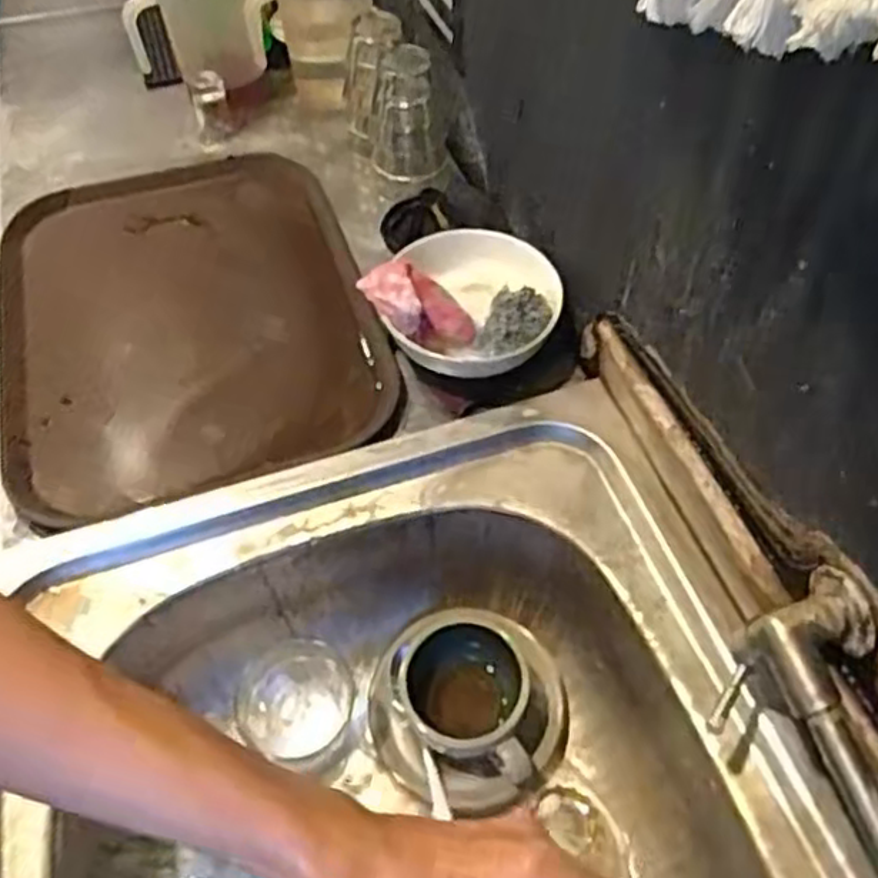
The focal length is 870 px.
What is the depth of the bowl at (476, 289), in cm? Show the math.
Endpoints: (388, 324), (557, 324)
Actual span ≈ 14.1 cm
Span in the image = 557 - 388 = 169 px
Depth = focal length × actual span / span in the image = 870 × 14.1 / 169 = 72.6 cm
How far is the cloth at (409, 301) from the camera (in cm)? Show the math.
Endpoints: (378, 264), (460, 346)
Actual span ≈ 9.5 cm
Span in the image = √((460 - 378)² + (346 - 264)²) = 116 px
Depth = focal length × actual span / span in the image = 870 × 9.5 / 116 = 71.2 cm
